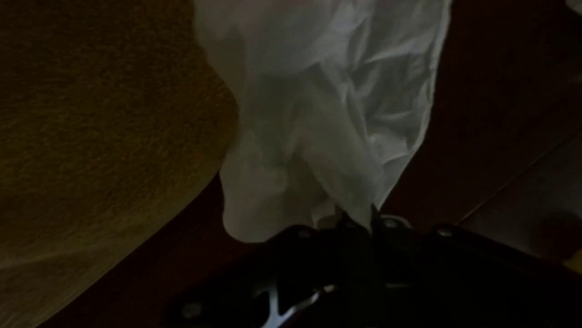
(1) what's the real distance the crumpled white thin-sheet napkin at (309, 114) to the spot at pixel (559, 85)
Solution: 0.191 metres
(2) The spot at pixel (89, 241) and the spot at pixel (167, 251): distance?
Solution: 0.048 metres
(3) What is the depth value of the crumpled white thin-sheet napkin at (309, 114)?
Solution: 0.156 metres
(4) If I'm looking through this camera, how far away is the spot at pixel (503, 150)?
Solution: 0.246 metres
(5) How far do you reckon the spot at pixel (503, 150) is from the spot at pixel (248, 101)?
Solution: 0.195 metres
(6) Need the farther of the spot at pixel (167, 251) and the spot at pixel (12, 181) from the camera.
Solution: the spot at pixel (167, 251)
(7) Can you tell me which is farther away, the spot at pixel (248, 101) or the spot at pixel (89, 241)?
Solution: the spot at pixel (89, 241)
(8) In three-dimensional space, how far apart are the spot at pixel (11, 206) and the spot at pixel (12, 181)?
Solution: 0.015 metres
